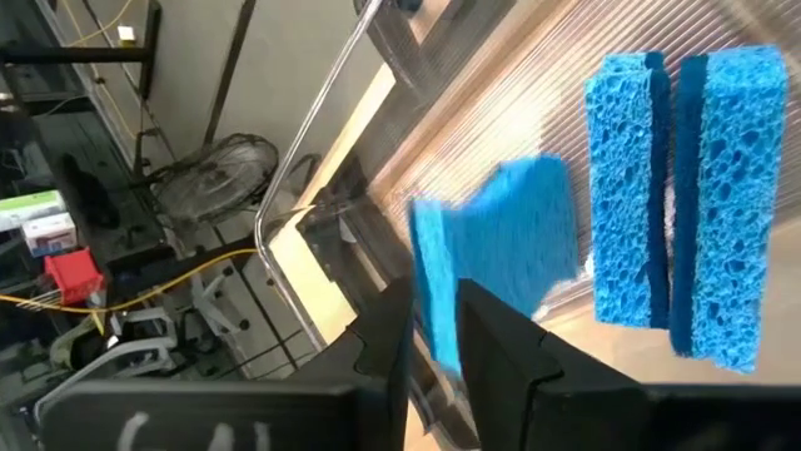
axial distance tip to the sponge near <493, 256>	0.04 m.
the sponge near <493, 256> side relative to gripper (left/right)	Right.
